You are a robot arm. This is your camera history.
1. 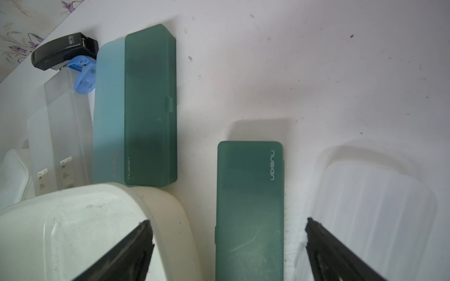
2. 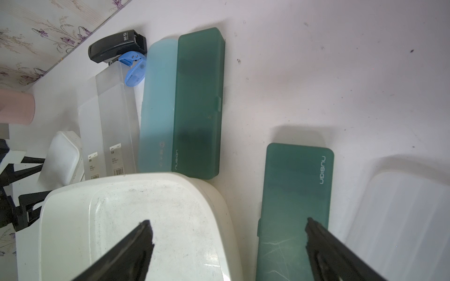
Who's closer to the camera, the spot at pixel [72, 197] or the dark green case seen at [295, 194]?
dark green case seen at [295, 194]

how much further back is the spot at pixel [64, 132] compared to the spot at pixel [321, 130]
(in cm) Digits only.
20.6

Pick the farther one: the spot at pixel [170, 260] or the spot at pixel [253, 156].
spot at pixel [170, 260]

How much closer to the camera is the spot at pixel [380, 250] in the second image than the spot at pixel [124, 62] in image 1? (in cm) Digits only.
6.3

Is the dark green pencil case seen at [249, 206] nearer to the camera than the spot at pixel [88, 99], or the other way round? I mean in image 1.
dark green pencil case seen at [249, 206]

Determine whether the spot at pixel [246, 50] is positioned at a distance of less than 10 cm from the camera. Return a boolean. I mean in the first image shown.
False

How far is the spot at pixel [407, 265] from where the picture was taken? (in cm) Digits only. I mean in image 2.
15.3

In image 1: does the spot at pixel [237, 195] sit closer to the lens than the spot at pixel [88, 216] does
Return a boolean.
True

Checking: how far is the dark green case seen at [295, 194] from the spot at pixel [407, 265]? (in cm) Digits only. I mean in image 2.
11.8

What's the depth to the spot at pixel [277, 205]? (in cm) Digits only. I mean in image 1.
15.1

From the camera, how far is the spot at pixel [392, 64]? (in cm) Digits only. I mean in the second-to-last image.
14.4

